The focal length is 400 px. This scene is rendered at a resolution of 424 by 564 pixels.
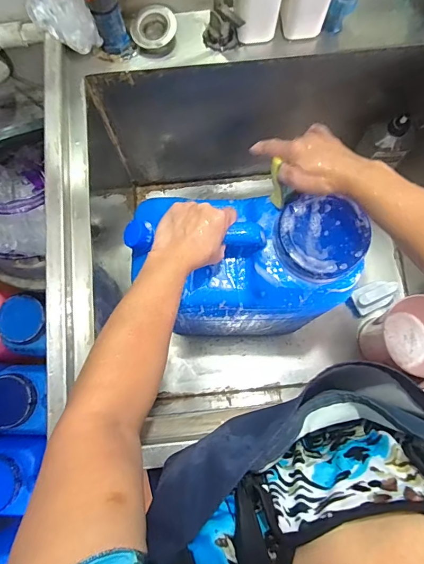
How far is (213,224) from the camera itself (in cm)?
48.0

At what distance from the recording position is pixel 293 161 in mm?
488

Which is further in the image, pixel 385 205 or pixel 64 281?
pixel 64 281

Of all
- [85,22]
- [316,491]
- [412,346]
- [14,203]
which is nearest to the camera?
[316,491]

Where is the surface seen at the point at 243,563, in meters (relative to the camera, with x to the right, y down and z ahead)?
(0.015, 0.138, 0.194)

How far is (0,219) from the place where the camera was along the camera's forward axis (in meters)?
0.77

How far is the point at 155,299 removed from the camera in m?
0.40

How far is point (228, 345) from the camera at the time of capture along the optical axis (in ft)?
3.02

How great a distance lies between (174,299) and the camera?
43.2 centimetres

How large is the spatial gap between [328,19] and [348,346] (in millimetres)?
654

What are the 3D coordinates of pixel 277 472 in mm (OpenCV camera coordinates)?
(42, 121, 252)

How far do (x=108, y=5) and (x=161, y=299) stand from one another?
444mm

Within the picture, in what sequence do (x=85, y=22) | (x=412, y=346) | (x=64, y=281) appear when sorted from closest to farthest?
(x=64, y=281) < (x=85, y=22) < (x=412, y=346)

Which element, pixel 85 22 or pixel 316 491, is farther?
pixel 85 22

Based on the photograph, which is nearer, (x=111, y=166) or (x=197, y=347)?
(x=197, y=347)

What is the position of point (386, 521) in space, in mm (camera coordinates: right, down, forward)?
(92, 127, 210)

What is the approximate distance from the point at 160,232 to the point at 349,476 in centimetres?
34.0

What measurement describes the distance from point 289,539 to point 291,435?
6.0cm

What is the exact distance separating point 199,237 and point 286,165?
140 millimetres

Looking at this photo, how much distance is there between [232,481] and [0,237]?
71.4 centimetres

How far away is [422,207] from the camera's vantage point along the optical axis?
0.40 metres

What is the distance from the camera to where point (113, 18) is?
1.887 feet

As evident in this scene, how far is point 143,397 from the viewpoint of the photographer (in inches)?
14.24
